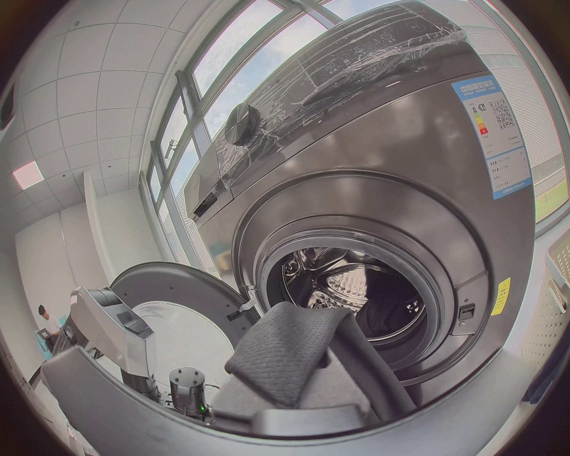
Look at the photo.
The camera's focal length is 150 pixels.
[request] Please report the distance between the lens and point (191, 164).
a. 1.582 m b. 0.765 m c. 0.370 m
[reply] a
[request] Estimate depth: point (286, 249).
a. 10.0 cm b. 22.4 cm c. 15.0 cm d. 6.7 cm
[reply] b
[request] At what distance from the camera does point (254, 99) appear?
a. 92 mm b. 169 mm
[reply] b
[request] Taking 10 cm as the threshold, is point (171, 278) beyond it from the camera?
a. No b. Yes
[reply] b
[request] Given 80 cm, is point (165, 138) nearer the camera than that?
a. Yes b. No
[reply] b
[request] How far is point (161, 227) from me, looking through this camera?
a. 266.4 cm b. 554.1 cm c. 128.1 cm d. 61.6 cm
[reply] a
